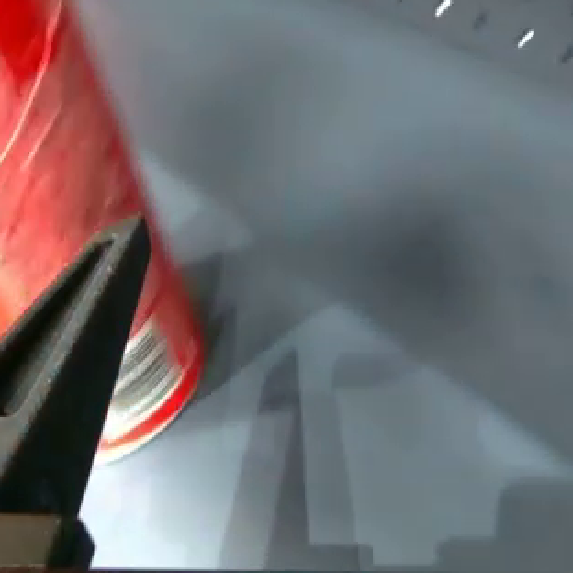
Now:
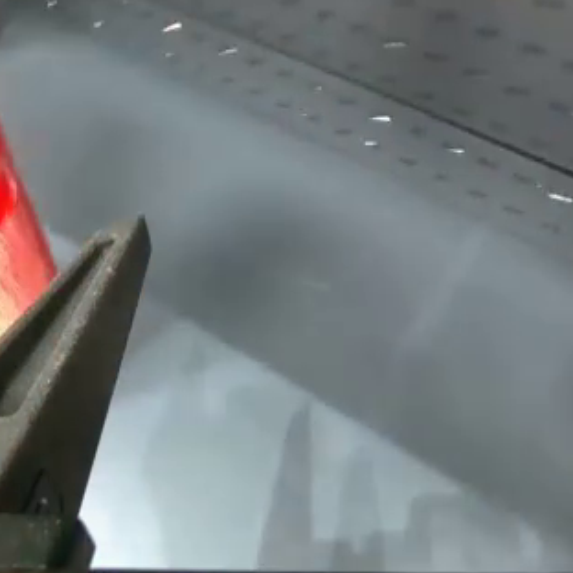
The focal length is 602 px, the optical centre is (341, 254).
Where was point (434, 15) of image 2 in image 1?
out of view
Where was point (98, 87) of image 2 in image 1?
[243, 6]
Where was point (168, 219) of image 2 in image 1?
[319, 163]
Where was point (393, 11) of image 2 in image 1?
out of view
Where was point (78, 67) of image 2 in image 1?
out of view
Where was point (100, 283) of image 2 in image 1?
on the gripper
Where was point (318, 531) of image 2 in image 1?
out of view
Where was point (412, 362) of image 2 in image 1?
out of view
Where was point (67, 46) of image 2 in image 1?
out of view
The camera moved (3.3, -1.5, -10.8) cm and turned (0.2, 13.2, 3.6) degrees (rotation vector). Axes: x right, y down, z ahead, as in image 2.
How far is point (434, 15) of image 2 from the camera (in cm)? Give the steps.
In image 1: out of view, so can't triangulate
Estimated depth ≈ 34.0 cm
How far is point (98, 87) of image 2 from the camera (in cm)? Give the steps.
In image 1: (243, 6)
Lens distortion: small
Corrected for the turn = (243, 6) rotated by (-0.2, -13.2, -3.6) degrees = (76, 3)
Disparity in y = 3 − 87 = -84 px
Pixels from centre = 3 − 254 = -251 px
Depth = (focal length × move down − pixels from centre × move ahead) / disparity = (602 × (-1.5) − (-251) × (-10.8)) / (-84) = (-903 − 2710.8) / (-84) = -3613.8 / (-84) = 43.0 cm
